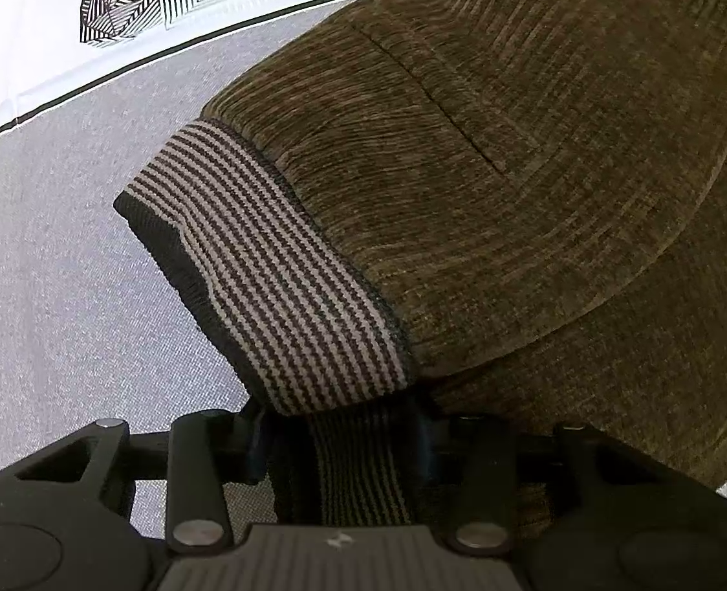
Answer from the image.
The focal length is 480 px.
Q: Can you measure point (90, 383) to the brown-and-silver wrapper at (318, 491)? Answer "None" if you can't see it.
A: None
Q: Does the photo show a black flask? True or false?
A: false
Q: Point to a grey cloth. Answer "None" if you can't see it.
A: (0, 265)
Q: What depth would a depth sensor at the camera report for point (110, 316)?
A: 7.6 in
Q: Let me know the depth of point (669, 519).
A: 2.3 in
